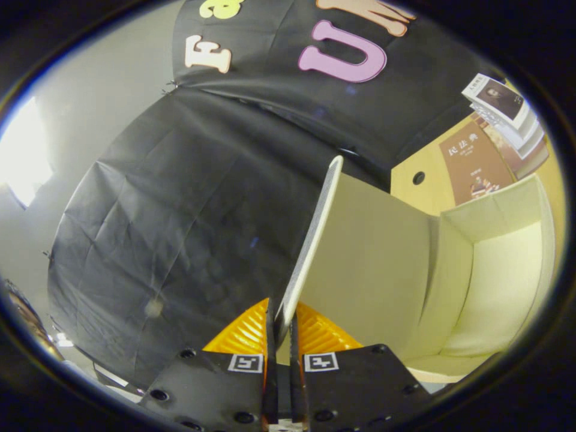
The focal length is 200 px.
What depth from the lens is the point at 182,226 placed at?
651 millimetres

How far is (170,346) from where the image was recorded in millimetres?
481

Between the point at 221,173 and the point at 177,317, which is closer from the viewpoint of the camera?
the point at 177,317

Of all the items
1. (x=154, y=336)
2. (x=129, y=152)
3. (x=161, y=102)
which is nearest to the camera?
(x=154, y=336)

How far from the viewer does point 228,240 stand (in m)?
0.67

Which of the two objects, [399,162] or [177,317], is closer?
[177,317]

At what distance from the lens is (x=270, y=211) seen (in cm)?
73.7

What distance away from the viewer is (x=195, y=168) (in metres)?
0.73

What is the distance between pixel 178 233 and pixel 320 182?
612 mm

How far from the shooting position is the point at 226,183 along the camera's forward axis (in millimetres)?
735

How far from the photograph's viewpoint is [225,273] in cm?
63.7

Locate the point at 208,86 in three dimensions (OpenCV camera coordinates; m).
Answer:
(-0.431, -0.833, 0.798)

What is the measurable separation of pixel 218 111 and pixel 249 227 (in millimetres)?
690

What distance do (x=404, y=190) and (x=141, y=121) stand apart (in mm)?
1337

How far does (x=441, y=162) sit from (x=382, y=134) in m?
0.36

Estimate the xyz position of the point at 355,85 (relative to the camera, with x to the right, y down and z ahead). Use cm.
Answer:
(27.4, -60.6, 58.9)

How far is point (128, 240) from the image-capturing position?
57.9cm

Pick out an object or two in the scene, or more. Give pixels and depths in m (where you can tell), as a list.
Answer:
- storage box (494, 282)
- wooden shelf (428, 192): 0.512 m
- box lid (314, 234)
